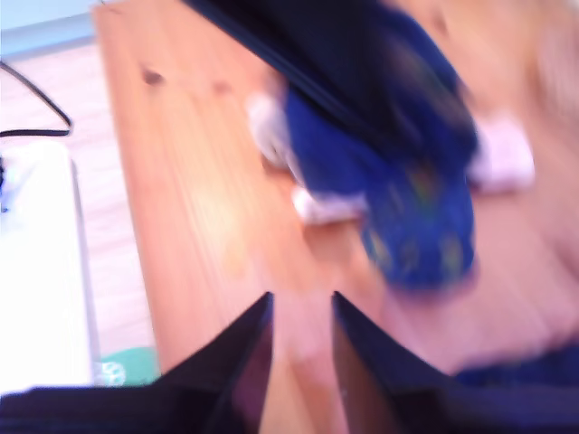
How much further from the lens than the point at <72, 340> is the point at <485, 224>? The point at <485, 224> is 7.0 cm farther back.
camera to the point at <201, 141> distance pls The camera is 42.1 cm from the point at <201, 141>.
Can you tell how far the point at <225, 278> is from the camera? Maybe 33.0 cm.
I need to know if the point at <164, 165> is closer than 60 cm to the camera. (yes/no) Yes.
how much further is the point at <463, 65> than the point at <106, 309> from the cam That's about 17.3 cm.
